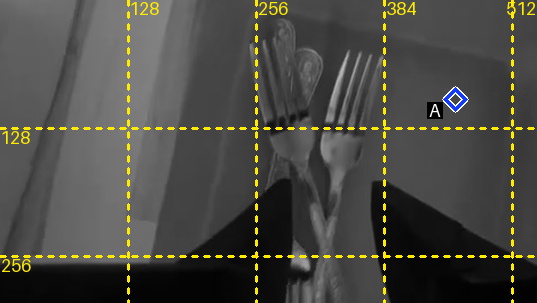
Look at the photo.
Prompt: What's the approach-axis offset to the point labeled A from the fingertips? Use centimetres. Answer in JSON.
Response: {"answer_cm": 12.5}

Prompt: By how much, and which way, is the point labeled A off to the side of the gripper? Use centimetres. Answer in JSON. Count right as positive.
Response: {"right_cm": 8.1}

